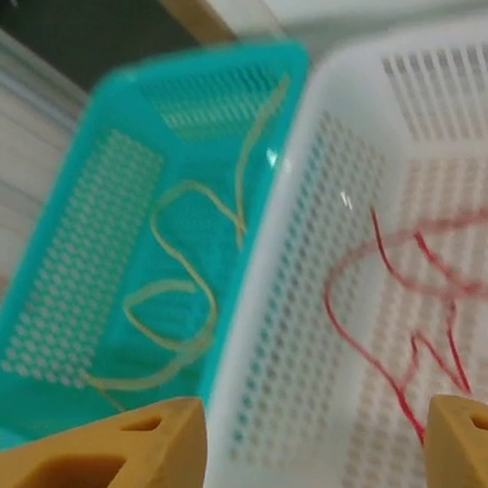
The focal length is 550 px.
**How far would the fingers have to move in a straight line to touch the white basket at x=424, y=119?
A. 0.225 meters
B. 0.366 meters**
B. 0.366 meters

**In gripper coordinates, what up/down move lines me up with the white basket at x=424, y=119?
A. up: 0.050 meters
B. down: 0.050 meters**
B. down: 0.050 meters

